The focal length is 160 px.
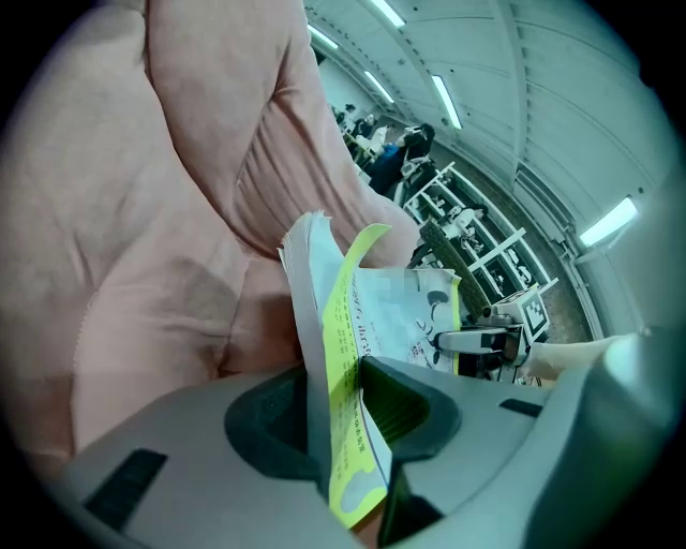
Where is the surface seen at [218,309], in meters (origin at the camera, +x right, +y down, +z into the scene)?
(-0.125, 0.034, 0.139)

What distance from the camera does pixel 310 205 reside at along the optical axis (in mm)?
190

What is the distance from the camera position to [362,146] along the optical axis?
4.821 feet

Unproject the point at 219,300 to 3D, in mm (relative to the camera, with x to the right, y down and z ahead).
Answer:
(-125, 25, 141)

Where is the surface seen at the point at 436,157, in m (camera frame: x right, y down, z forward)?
(2.557, -3.203, 3.396)

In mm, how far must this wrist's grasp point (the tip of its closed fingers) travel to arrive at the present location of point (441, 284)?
136

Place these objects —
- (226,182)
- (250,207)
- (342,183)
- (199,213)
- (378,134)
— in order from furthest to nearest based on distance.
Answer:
(378,134), (342,183), (250,207), (226,182), (199,213)

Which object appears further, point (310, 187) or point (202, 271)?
point (310, 187)

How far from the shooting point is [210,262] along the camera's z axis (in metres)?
0.131

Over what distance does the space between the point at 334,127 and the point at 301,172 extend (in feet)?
0.294

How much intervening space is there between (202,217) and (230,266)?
0.209 ft

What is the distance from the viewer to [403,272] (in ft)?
0.542

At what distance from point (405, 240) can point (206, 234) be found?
32.6 cm

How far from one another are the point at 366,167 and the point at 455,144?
2.700 m

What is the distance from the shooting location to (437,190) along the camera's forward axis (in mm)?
3166

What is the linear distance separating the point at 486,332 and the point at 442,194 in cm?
414.0

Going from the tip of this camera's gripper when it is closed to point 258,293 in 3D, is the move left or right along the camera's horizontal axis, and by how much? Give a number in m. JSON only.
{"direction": "left", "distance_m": 0.116}

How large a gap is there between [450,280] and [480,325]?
136 mm

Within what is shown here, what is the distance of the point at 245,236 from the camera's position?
0.191m

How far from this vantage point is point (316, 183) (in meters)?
0.179

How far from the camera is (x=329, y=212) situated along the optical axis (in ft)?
0.676

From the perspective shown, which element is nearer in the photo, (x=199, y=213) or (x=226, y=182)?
(x=199, y=213)

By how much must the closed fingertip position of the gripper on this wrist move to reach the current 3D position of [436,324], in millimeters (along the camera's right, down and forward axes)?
(100, 2, 54)

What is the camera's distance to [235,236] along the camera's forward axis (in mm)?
183

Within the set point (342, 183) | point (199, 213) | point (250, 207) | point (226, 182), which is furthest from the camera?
point (342, 183)

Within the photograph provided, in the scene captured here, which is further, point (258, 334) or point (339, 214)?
point (339, 214)

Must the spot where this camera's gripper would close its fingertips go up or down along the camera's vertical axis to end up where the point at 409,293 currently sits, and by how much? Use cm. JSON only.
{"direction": "up", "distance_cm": 3.5}
